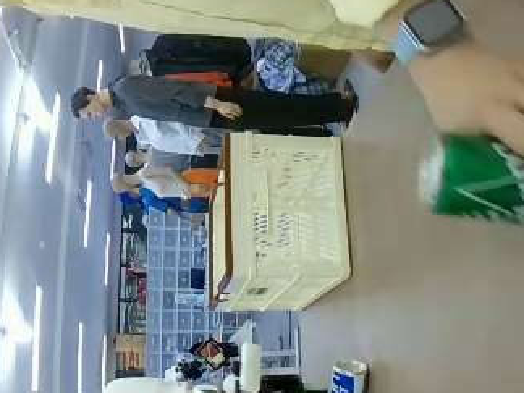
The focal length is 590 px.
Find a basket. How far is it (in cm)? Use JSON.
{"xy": [291, 256], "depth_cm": 91.3}
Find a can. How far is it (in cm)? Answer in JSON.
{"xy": [471, 175], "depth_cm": 35.5}
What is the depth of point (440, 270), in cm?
73.7
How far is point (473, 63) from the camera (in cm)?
36.6
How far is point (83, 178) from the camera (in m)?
5.275
